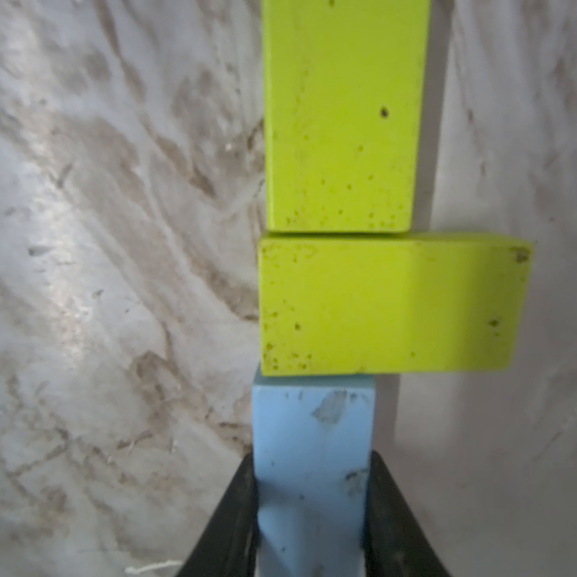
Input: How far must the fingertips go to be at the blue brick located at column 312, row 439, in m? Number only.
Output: 0.025
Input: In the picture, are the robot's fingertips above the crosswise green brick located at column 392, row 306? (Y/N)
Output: N
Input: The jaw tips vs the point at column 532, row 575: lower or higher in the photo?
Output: higher
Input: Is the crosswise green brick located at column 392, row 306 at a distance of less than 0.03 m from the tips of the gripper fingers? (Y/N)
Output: N
